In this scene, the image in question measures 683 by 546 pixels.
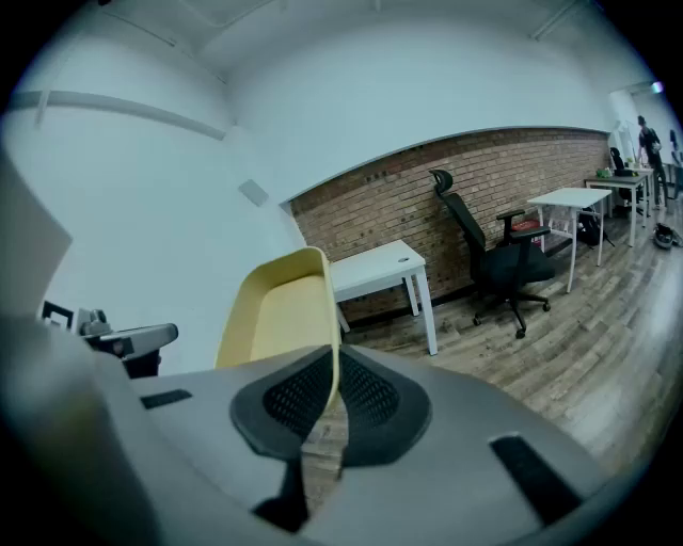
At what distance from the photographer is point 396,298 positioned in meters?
1.496

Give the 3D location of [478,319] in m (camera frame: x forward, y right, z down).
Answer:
(1.014, 1.079, 0.387)

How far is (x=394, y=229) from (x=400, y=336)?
926 millimetres

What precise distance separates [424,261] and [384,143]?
91.1cm

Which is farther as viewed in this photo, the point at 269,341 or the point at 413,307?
the point at 413,307

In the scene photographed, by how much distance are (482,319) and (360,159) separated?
1.579 m

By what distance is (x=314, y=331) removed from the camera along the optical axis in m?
0.155

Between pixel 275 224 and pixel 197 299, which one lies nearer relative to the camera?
pixel 197 299

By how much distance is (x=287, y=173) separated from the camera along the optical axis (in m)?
1.147

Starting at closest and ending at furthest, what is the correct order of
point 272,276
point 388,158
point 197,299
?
point 272,276
point 197,299
point 388,158

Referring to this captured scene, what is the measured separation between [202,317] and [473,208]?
2001mm

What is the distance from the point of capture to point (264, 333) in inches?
6.66

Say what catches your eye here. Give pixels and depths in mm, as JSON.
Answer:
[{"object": "yellow wall", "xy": [280, 314], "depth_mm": 182}]

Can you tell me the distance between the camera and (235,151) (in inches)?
40.28

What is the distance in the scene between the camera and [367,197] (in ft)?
4.121

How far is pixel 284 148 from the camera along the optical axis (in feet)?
3.546

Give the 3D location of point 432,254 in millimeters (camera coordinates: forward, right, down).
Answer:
(1310, 807, -141)

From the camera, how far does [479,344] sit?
87.1cm
